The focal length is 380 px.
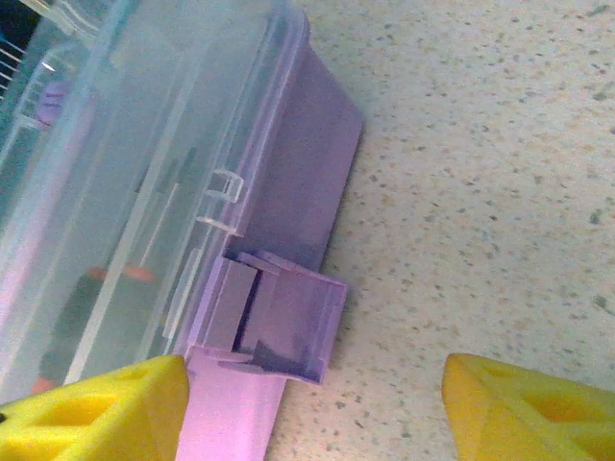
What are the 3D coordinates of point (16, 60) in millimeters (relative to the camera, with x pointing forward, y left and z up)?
(633, 496, 295)

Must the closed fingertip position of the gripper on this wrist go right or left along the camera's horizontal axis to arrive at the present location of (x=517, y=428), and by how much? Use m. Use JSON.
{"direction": "right", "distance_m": 0.033}

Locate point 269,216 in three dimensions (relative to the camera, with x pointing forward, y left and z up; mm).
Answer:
(154, 16, 7)

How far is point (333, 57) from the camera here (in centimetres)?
25.1

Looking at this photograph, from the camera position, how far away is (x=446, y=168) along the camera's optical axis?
7.05 inches

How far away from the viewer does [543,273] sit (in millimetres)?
142

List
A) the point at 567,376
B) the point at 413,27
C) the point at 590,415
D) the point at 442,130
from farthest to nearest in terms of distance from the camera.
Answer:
the point at 413,27
the point at 442,130
the point at 567,376
the point at 590,415

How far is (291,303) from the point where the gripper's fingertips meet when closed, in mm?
67

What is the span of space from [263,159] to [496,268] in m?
0.102

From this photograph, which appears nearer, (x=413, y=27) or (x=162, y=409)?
(x=162, y=409)

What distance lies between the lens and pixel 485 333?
0.481 feet

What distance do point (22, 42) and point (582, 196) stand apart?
2.734ft

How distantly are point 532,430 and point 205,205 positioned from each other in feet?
0.373

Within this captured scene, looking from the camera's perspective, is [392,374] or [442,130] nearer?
[392,374]

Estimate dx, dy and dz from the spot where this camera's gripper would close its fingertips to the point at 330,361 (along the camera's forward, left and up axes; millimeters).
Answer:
(87, -9, -26)

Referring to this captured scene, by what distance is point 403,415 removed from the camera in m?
0.154

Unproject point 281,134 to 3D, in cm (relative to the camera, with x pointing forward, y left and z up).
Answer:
(15.4, 1.1, 4.1)

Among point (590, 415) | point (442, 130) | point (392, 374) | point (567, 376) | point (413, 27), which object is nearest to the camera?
point (590, 415)

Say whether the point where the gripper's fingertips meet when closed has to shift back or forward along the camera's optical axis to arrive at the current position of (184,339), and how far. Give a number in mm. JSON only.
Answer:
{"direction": "forward", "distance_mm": 33}

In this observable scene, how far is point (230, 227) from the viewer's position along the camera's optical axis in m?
0.132

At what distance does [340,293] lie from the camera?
17.5 cm

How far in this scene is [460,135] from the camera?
0.180 m

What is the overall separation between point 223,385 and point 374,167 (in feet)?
0.428

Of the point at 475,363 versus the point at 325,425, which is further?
the point at 325,425

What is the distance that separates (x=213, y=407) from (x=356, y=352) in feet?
0.221

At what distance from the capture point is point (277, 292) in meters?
0.152

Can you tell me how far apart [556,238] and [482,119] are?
0.217 ft
